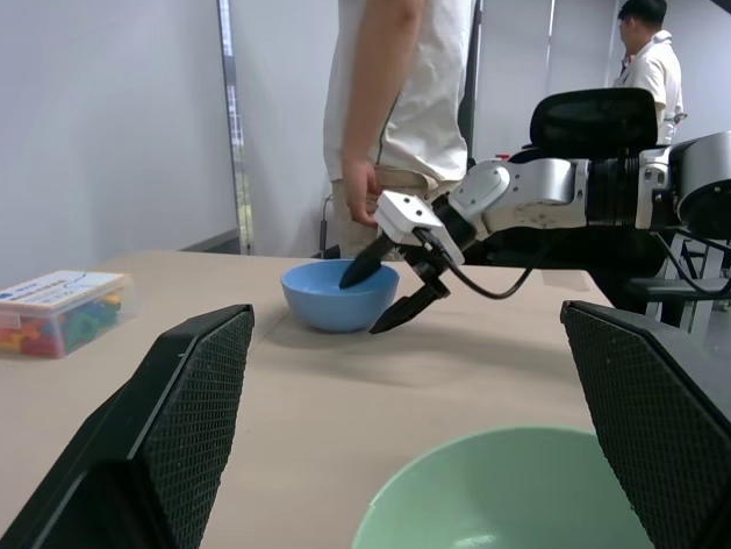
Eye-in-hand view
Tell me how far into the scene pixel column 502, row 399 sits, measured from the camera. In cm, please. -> 35.9 cm
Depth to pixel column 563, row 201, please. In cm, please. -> 37.8 cm
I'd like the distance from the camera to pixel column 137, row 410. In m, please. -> 0.061 m
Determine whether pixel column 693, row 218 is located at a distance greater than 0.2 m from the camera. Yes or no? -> yes
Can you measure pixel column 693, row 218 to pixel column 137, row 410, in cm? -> 38.2 cm
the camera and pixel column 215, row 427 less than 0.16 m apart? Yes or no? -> yes
